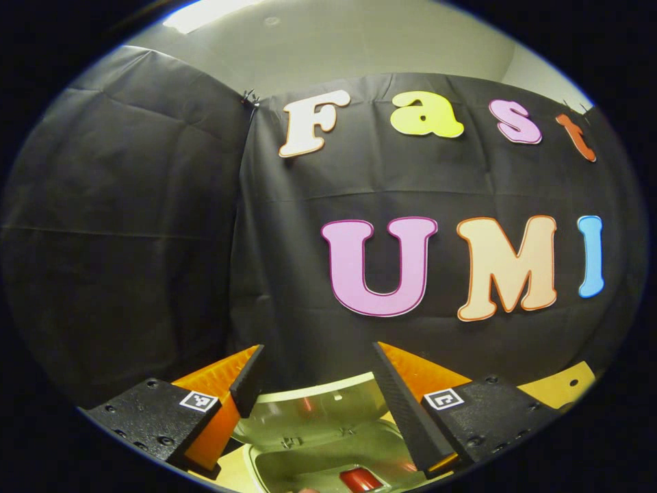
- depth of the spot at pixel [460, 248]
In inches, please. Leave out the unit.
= 18.5
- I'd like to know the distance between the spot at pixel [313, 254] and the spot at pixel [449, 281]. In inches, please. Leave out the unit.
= 15.0
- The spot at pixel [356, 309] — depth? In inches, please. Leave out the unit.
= 22.0
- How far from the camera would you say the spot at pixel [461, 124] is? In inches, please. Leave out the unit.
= 18.5
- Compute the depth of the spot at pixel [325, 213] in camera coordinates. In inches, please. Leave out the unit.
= 23.8
